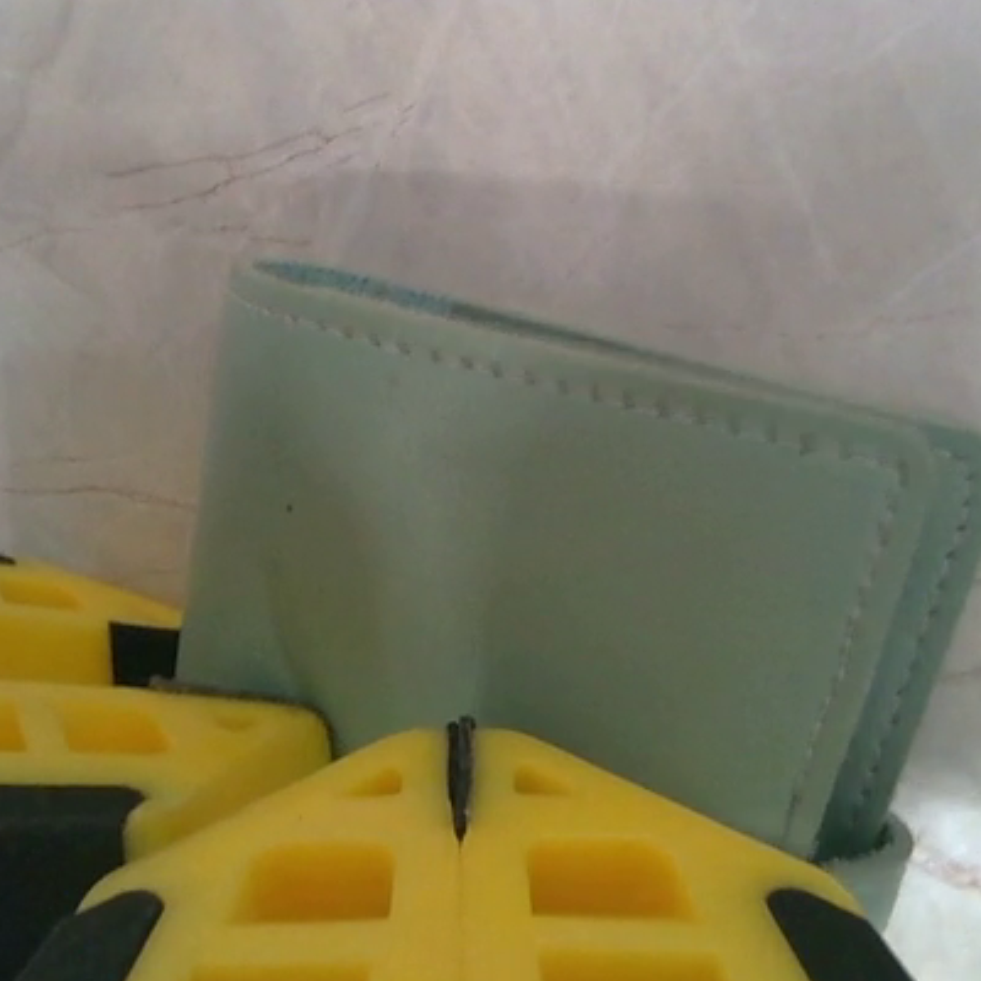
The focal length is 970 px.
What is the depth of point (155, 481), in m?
0.13
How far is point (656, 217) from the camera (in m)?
0.10
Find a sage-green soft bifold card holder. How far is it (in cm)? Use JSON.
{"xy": [687, 572], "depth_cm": 9.1}
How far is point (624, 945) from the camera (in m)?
0.06
